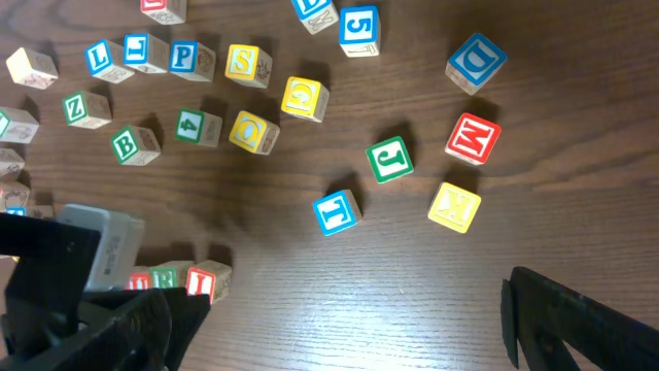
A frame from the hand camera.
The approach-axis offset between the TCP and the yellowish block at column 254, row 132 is 21 cm.
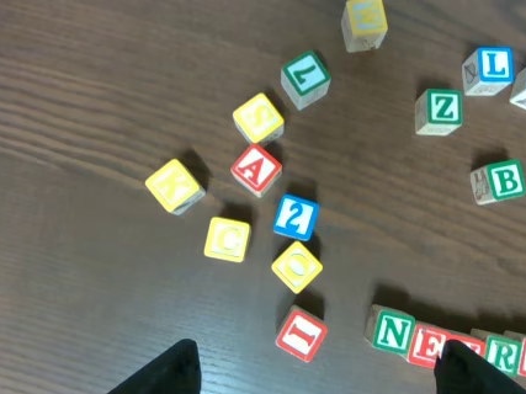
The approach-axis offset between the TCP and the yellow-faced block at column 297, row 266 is 19 cm.
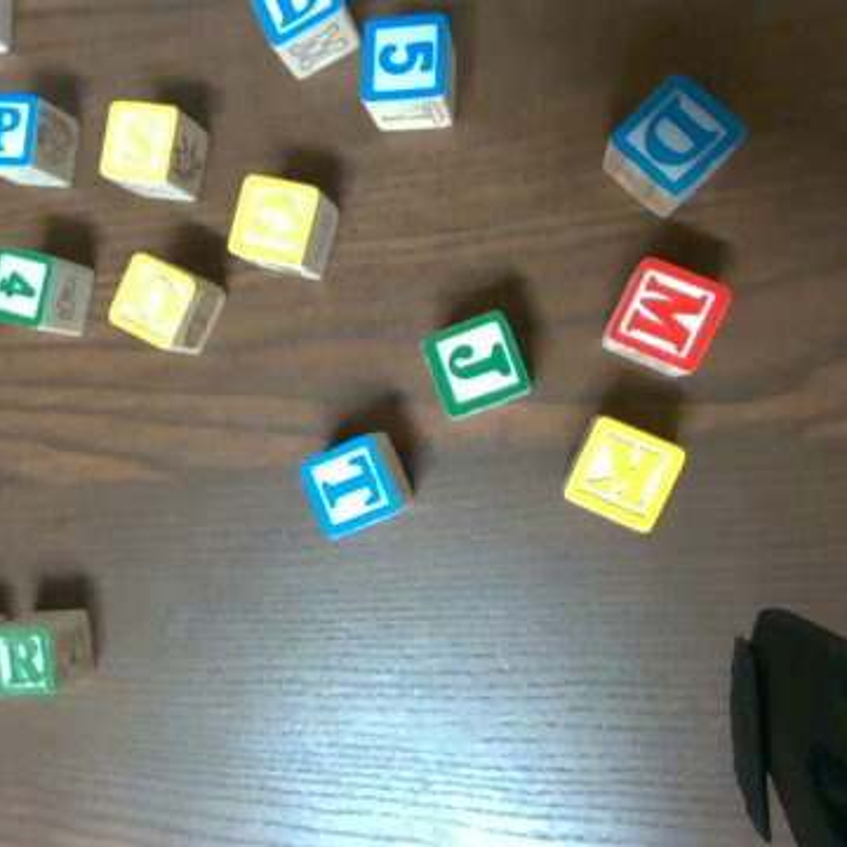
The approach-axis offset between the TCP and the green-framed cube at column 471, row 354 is 18 cm.
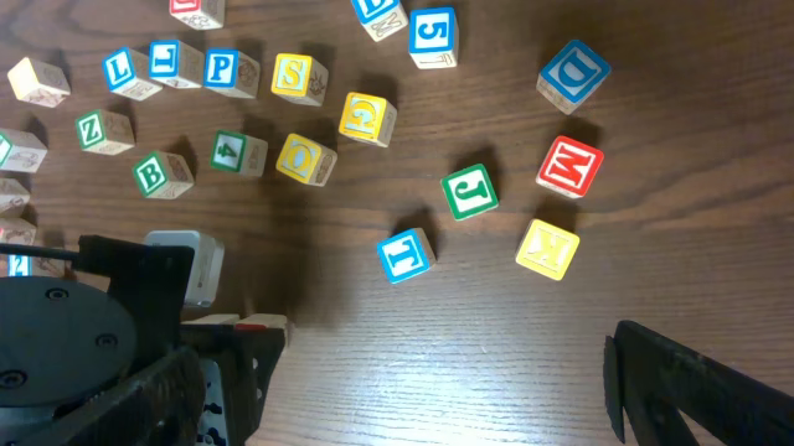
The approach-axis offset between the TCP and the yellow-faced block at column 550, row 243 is 15 cm.
